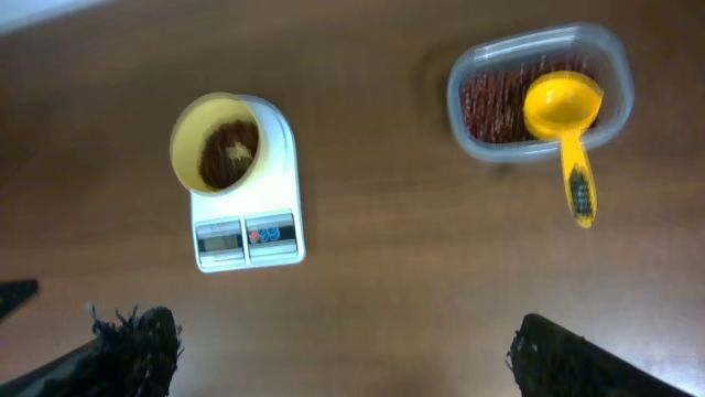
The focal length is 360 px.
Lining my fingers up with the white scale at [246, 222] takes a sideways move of 5 inches left.
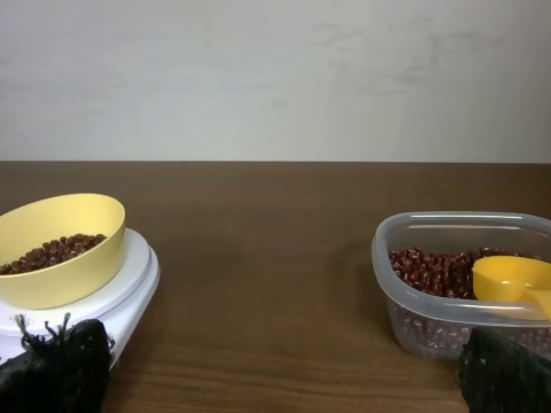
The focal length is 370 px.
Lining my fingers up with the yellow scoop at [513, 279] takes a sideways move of 7 inches right.
